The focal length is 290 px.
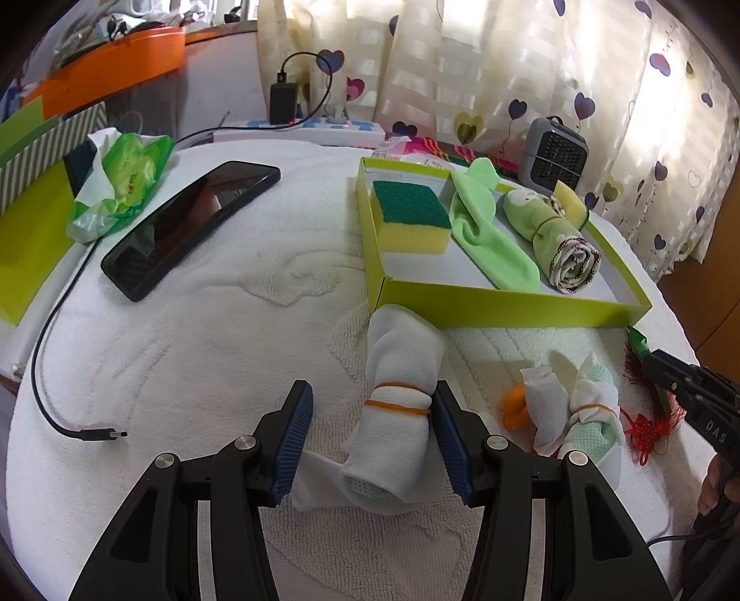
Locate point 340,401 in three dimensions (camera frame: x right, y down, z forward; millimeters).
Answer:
(-13, 40, 125)

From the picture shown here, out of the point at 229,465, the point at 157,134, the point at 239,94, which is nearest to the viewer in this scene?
the point at 229,465

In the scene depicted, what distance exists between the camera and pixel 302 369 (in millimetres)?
131

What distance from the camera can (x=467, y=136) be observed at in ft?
1.451

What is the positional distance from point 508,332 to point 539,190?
358 mm

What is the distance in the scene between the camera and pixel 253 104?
36.5 centimetres

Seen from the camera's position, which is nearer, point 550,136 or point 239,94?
point 550,136

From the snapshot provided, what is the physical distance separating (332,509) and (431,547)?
0.046 m

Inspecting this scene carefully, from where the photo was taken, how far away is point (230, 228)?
18.5cm

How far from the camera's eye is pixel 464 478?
67 millimetres

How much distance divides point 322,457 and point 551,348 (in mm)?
159

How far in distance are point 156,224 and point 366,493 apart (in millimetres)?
225

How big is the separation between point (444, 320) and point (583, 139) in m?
0.446

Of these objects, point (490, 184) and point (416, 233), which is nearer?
point (416, 233)

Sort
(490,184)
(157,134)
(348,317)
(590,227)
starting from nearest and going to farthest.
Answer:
(348,317)
(490,184)
(590,227)
(157,134)

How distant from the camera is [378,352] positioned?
116mm

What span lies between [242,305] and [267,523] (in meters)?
0.112

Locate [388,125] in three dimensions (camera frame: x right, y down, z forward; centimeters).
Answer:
(3.5, -33.5, 42.7)

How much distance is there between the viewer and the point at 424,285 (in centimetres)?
12.5

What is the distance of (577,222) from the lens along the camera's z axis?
0.700 feet

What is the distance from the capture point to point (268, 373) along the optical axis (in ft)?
0.416

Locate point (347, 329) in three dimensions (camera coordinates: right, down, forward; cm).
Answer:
(-1.2, 0.8, 15.0)

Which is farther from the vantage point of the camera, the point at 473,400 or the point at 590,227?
the point at 590,227
